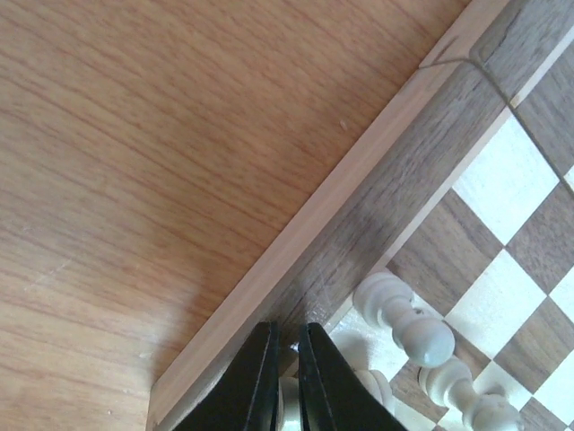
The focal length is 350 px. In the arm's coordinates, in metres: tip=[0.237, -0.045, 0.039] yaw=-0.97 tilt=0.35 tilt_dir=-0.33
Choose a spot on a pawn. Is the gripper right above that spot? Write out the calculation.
Pawn: pixel (383, 296)
Spot straight below the gripper: (286, 339)
Offset right in the image ≈ 0.024 m
Offset up in the image ≈ 0.014 m
Image right, in the arm's axes = (cos(yaw), sin(yaw)) = (cos(-0.97), sin(-0.97)) = (0.565, -0.825)
Image up, in the arm's axes = (-sin(yaw), cos(yaw)) = (0.825, 0.565)
Move = offset right × image right + offset up × image up = 0.024 × (0.565, -0.825) + 0.014 × (0.825, 0.565) = (0.025, -0.012) m
Target = tip + move = (0.237, -0.045) + (0.025, -0.012) = (0.262, -0.057) m
Length of the move = √(0.025² + (-0.012)²) = 0.028 m
Lined up (within 0.02 m)? 0.028 ≥ 0.02, so no
